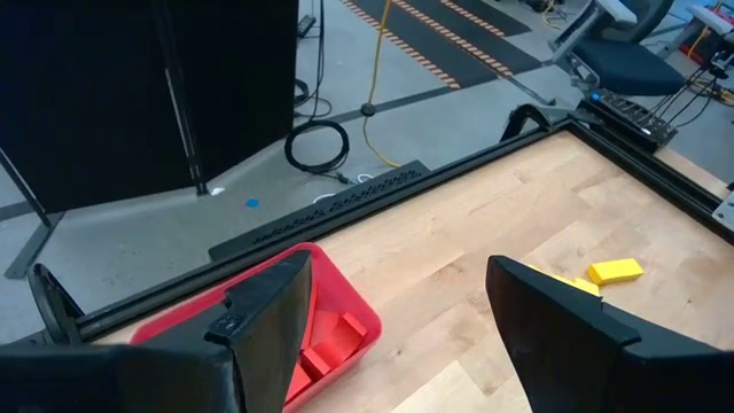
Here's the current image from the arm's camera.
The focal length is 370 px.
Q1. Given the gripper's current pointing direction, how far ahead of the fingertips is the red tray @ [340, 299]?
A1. 8.8 inches forward.

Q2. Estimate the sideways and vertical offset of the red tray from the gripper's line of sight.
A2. 1.6 inches left and 6.1 inches down, roughly.

